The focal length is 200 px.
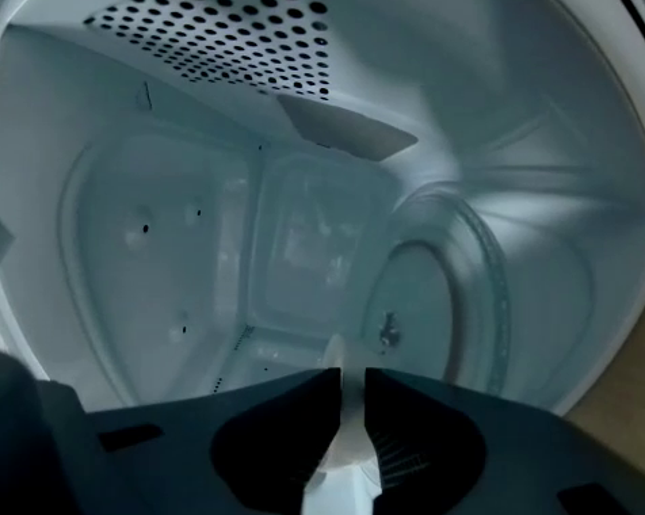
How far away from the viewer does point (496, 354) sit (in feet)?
0.229

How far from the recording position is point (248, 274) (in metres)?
0.291

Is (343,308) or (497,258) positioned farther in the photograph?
(343,308)

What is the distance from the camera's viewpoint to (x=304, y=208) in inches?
10.10

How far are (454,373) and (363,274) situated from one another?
18.5 cm

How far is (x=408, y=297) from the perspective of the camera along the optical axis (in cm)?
16.5

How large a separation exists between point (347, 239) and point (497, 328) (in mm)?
206

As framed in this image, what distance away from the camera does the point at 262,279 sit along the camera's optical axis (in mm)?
295

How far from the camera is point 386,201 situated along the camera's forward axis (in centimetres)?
23.5

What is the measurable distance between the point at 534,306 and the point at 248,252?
29.2cm

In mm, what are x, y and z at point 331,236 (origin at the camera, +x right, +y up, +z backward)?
(11, 27, -266)

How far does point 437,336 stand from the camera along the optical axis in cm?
11.5

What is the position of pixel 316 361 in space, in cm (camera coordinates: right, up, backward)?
(-1.3, -16.8, -31.1)

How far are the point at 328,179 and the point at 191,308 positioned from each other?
213 millimetres

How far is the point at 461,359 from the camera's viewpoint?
8.9cm

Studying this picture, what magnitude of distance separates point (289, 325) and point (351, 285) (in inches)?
4.92

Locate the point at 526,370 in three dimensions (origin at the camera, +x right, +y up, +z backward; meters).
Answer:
(0.084, -0.047, -0.053)

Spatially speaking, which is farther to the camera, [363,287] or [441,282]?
[363,287]

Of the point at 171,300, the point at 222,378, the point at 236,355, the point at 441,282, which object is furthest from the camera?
the point at 236,355

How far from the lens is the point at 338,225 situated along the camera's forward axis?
26.0 centimetres

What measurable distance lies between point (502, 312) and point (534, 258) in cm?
3.0

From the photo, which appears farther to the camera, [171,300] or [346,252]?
[346,252]

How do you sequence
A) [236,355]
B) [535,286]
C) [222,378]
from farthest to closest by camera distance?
[236,355] > [222,378] > [535,286]
